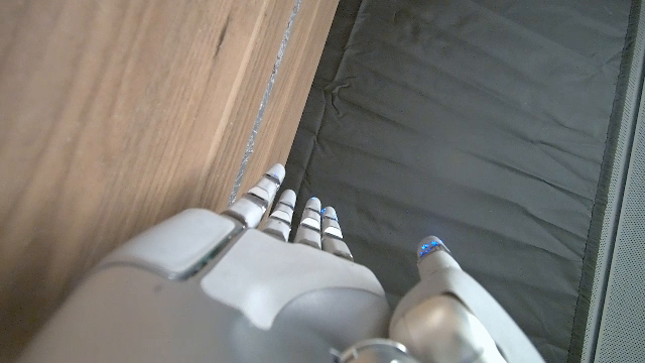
Which has the larger depth value, the spot at (209, 134) or the spot at (559, 77)?
A: the spot at (559, 77)
B: the spot at (209, 134)
Answer:
A
Which has the larger depth value, the spot at (472, 226) or the spot at (244, 48)?
A: the spot at (244, 48)
B: the spot at (472, 226)
Answer:
B
Depth reading at the spot at (550, 81)?
A: 624 mm
B: 891 mm
C: 1274 mm
D: 437 mm
Answer:
A
How far does the spot at (559, 145) lie from the point of view of this shot?
A: 623 mm
B: 1167 mm
Answer:
A
Given 350 mm, is the spot at (392, 23) nearer the camera than that?
A: Yes
B: No
Answer:
B
How far is the spot at (209, 134) located from the spot at (244, 48)?
A: 80 mm
B: 127 mm
Answer:
A
For the log: distance between the spot at (559, 77) and the spot at (550, 81)?
A: 30 mm
B: 58 mm
Answer:
A
